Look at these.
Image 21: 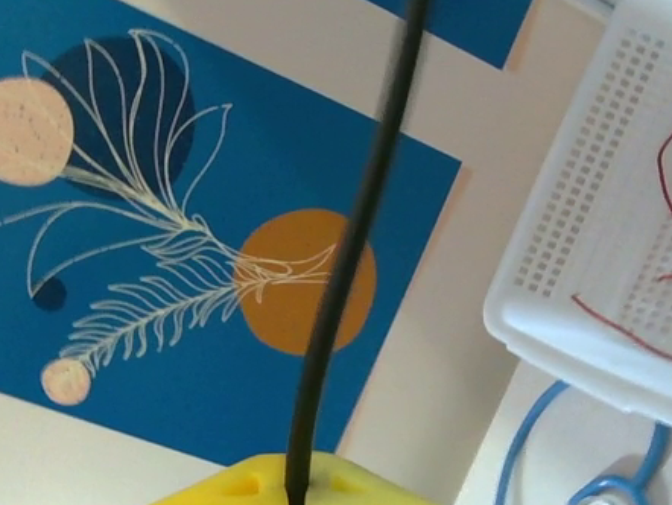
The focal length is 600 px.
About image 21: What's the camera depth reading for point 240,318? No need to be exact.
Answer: 25 inches, roughly.
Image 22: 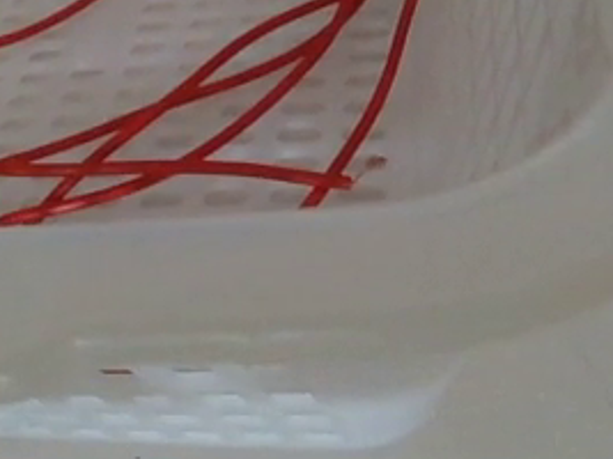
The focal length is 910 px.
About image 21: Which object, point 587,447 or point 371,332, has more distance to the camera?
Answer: The more distant is point 371,332.
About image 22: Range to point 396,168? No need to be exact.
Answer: Approximately 8 inches.
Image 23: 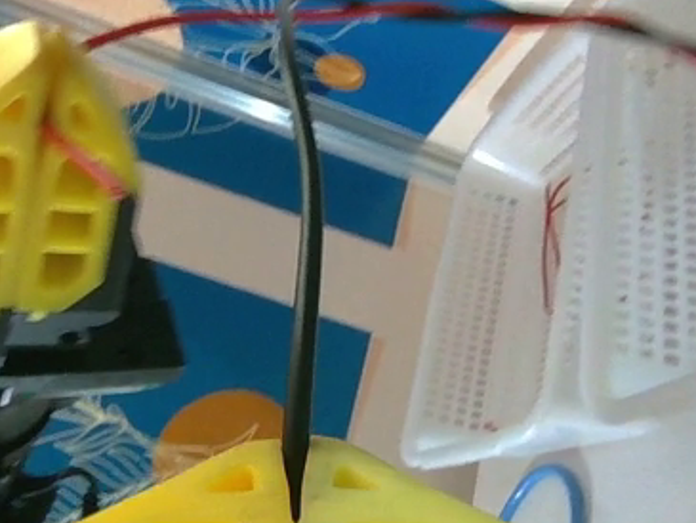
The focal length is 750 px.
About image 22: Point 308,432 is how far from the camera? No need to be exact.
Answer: About 7 inches.
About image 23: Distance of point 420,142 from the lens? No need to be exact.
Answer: Close to 37 inches.
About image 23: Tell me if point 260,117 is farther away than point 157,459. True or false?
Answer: true
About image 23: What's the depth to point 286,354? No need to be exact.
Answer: That's 33 inches.
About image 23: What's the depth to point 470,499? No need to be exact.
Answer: It's about 32 inches away.
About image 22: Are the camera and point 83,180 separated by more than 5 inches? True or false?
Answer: true
